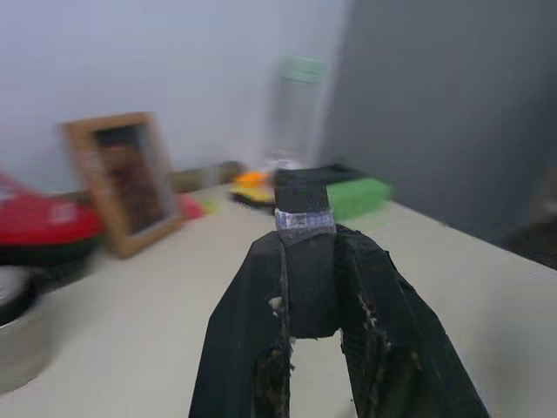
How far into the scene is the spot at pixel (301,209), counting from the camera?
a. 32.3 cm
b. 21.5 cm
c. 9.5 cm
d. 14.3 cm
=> c. 9.5 cm
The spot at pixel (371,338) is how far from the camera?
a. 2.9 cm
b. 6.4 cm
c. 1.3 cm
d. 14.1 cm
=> b. 6.4 cm
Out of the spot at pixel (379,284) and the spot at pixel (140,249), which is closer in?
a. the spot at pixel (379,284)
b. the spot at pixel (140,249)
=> a. the spot at pixel (379,284)
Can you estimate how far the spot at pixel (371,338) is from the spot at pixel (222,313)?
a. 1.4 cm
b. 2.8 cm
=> b. 2.8 cm
